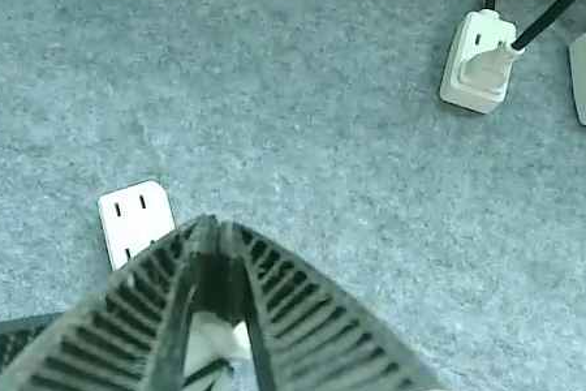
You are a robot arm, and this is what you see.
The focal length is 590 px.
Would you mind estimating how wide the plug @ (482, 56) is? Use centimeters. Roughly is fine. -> Around 3 centimetres
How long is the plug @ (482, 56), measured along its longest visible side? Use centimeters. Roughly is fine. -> Around 5 centimetres
